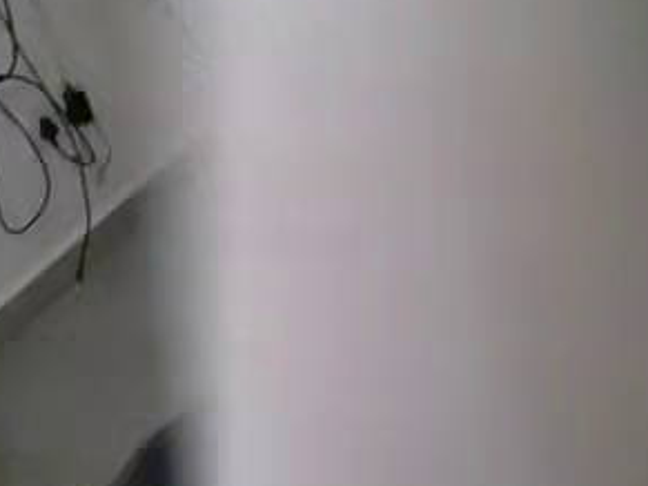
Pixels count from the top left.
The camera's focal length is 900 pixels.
i need the depth for the surface at column 410, row 351
(Unit: centimetres) Roughly is fine.

Roughly 6 centimetres

Is the gap between the camera and the surface at column 352, row 119 smaller than 4.6 centimetres?

No

Can you tell how far the surface at column 513, row 34 is from the camera (centimetres)? Roughly is fine.

Roughly 6 centimetres

Straight-line distance, the surface at column 352, row 119 to the surface at column 624, row 415 (centimetres)? Roughly is fine.

Roughly 3 centimetres

Depth reading at the surface at column 337, row 121 (centimetres)? Roughly is fine.

Roughly 7 centimetres

Distance, the surface at column 410, row 351 to the surface at column 513, row 34 (centimetres)? Roughly is fine.

Roughly 2 centimetres

